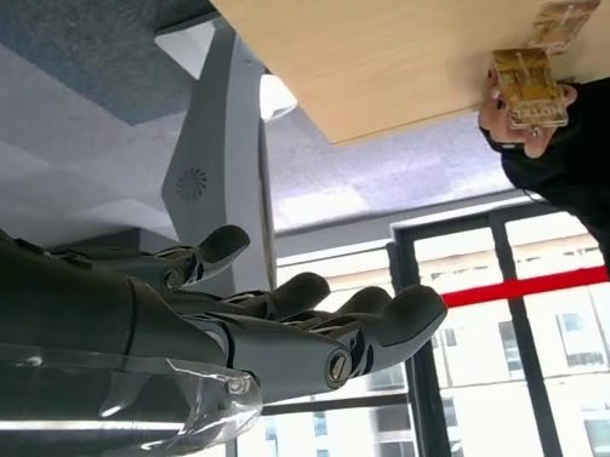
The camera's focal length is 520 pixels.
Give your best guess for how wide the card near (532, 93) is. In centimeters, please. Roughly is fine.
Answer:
I'd estimate 5 cm.
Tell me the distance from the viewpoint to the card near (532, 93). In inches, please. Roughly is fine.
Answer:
That's 20 in.
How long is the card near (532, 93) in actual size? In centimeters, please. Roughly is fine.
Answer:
I'd put the card near (532, 93) at 8 cm.
